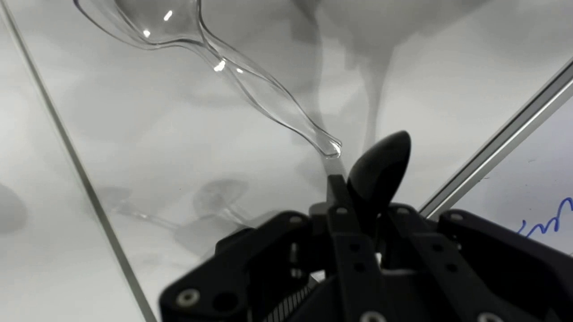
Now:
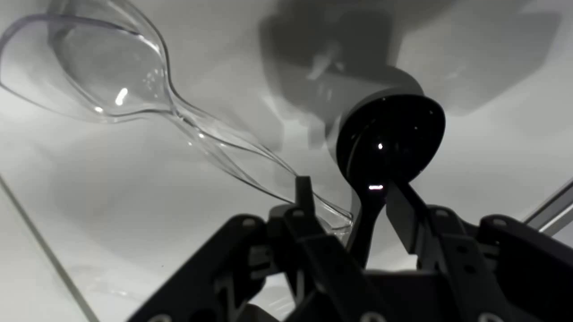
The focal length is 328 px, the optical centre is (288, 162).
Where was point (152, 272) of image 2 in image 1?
[168, 193]
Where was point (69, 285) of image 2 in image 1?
[93, 204]
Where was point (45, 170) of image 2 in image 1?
[86, 92]
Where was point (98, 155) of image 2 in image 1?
[133, 79]
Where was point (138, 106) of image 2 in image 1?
[173, 36]
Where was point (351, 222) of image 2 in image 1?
[339, 150]
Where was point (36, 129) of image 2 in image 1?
[83, 52]
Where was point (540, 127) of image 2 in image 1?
[492, 69]
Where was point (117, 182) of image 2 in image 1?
[147, 105]
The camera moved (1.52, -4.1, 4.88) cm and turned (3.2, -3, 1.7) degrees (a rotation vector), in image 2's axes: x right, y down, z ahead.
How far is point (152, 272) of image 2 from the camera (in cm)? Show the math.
Match in image 1: (168, 193)
Lens distortion: small
With the camera's turn undone = (168, 193) rotated by (-3.2, 3, -1.7) degrees = (188, 214)
Disparity in y = 214 - 272 = -58 px
Pixels from centre = 214 - 162 = 52 px
Depth = (focal length * move down - pixels from centre * move ahead) / disparity = (328 * (-4.1) - 52 * 4.88) / (-58) = (-1344.8 - 253.76) / (-58) = -1598.56 / (-58) = 27.6 cm
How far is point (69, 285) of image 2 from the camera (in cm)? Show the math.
Match in image 1: (93, 204)
Lens distortion: small
With the camera's turn undone = (93, 204) rotated by (-3.2, 3, -1.7) degrees = (115, 227)
Disparity in y = 227 - 285 = -58 px
Pixels from centre = 227 - 162 = 65 px
Depth = (focal length * move down - pixels from centre * move ahead) / disparity = (328 * (-4.1) - 65 * 4.88) / (-58) = (-1344.8 - 317.2) / (-58) = -1662 / (-58) = 28.7 cm
